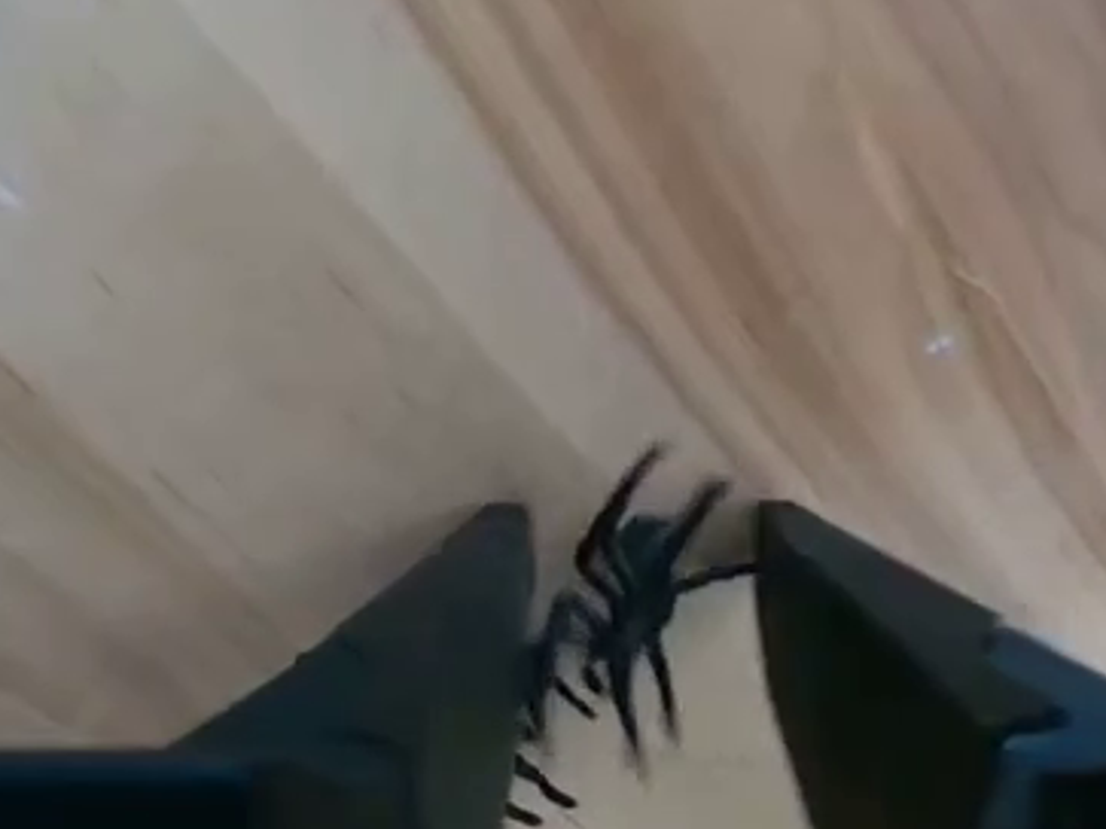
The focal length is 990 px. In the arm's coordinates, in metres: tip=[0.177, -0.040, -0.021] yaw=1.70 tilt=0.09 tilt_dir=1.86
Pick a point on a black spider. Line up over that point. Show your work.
Black spider: pixel (616, 623)
Going straight down, the gripper lands at: (655, 540)
Error right in the image ≈ -0.005 m
Error up in the image ≈ -0.008 m
Image right, in the arm's axes = (cos(yaw), sin(yaw)) = (cos(1.70), sin(1.70)) = (-0.129, 0.992)
Image up, in the arm's axes = (-sin(yaw), cos(yaw)) = (-0.992, -0.129)
Move = error right · image right + error up · image up = -0.005 · (-0.129, 0.992) + (-0.008) · (-0.992, -0.129) = (0.009, -0.004) m
Goal = tip + move = (0.177, -0.040) + (0.009, -0.004) = (0.186, -0.044) m
Length of the move = √(0.009² + (-0.004)²) = 0.010 m
Lined up already (within 0.02 m)? 0.010 < 0.02, so yes
